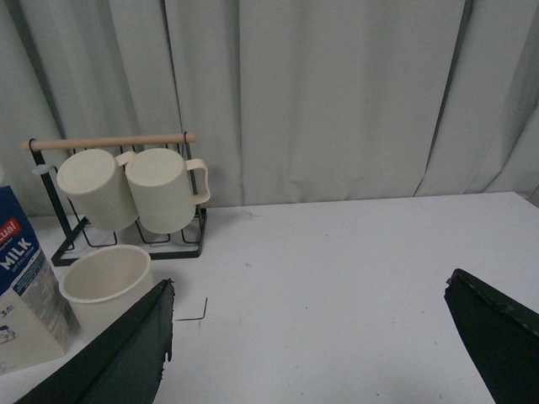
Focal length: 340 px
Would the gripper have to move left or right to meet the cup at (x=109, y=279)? Left
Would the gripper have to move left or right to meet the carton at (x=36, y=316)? Left
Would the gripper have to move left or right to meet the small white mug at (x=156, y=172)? Left
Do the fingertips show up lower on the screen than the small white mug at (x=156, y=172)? Yes
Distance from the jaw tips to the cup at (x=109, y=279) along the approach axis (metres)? 0.240m
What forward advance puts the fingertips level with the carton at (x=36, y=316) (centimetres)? 16.5cm
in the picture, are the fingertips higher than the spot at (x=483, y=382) Yes
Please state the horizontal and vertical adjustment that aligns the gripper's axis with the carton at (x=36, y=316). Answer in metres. Left 0.251m and down 0.202m
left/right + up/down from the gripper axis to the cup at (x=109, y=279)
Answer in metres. Left 0.210m and down 0.220m
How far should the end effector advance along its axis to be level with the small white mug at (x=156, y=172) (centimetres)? 31.8cm
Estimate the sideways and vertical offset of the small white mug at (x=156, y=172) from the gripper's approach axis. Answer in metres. Left 0.155m and down 0.109m
